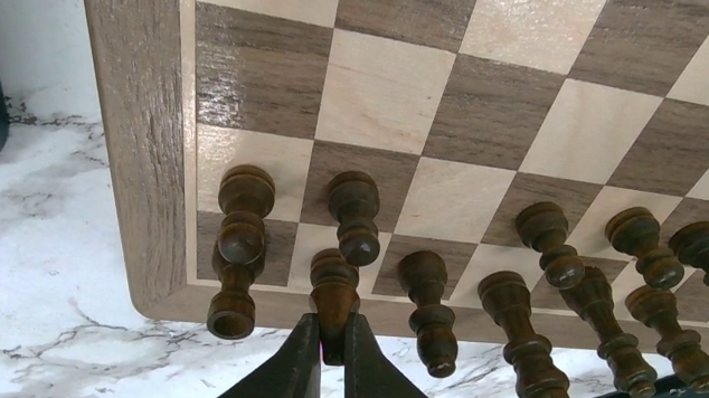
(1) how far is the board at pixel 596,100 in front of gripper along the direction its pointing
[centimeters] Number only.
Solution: 3.5
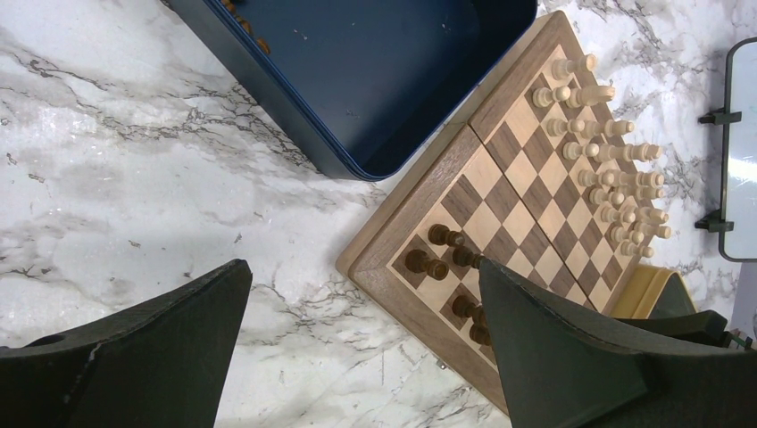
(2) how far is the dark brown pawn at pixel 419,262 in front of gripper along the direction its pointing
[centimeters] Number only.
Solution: 7.0
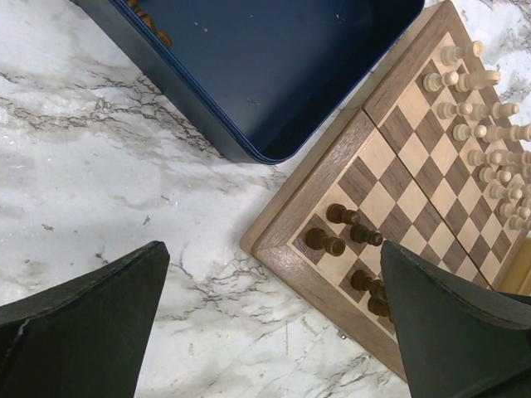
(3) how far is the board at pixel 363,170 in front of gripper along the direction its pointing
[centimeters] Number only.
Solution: 12.8
